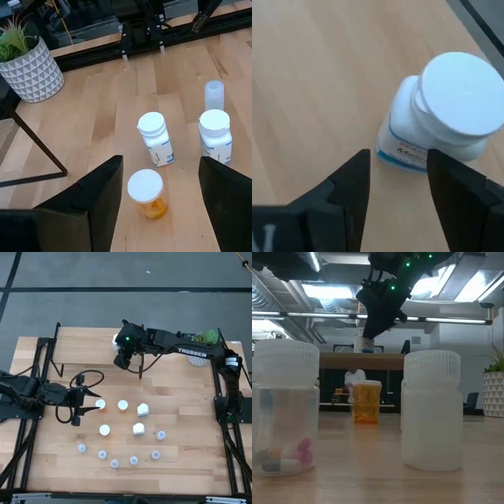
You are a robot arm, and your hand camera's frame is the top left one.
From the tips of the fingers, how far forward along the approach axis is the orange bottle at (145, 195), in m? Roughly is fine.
0.14 m

